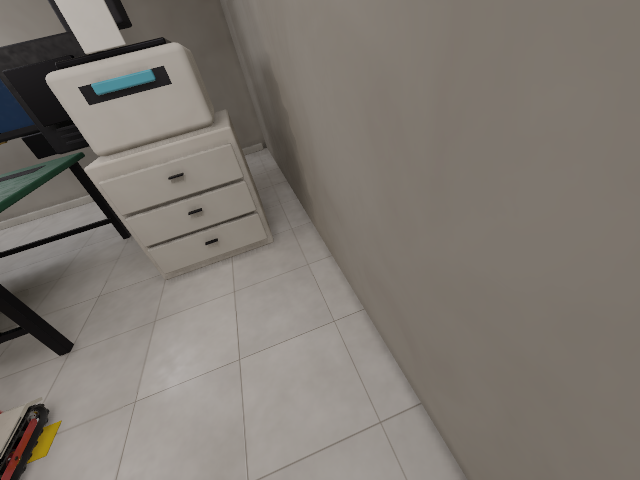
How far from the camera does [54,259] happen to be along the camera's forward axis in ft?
7.957

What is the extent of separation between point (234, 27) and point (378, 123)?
8.958ft

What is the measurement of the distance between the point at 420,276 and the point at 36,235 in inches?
160.16

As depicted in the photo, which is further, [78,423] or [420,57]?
[78,423]

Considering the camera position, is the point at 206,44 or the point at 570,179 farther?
the point at 206,44

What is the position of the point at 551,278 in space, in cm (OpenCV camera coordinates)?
(24.7, 4.1, 29.6)

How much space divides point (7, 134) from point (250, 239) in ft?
7.149

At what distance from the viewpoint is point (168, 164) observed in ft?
4.755

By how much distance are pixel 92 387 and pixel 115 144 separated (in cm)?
118.6

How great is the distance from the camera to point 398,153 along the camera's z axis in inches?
20.07

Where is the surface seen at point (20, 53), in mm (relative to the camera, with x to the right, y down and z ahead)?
(-2040, -1270, 1891)

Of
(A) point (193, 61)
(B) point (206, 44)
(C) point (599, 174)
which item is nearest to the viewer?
(C) point (599, 174)

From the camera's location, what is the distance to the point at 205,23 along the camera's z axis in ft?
9.963

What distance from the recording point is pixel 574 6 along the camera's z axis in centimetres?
20.1

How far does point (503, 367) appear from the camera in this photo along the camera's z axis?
43.0 cm

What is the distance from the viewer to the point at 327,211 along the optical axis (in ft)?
4.378

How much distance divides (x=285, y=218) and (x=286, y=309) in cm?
92.0

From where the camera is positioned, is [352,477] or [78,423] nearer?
[352,477]

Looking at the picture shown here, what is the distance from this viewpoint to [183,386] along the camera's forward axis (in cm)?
116.9

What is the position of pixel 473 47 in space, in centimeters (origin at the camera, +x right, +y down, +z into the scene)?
(16.0, -20.1, 28.9)

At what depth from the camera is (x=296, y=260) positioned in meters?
1.698

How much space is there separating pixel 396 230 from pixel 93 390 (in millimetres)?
1511

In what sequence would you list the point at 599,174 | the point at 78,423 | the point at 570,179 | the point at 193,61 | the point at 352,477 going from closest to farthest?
the point at 599,174 → the point at 570,179 → the point at 352,477 → the point at 78,423 → the point at 193,61
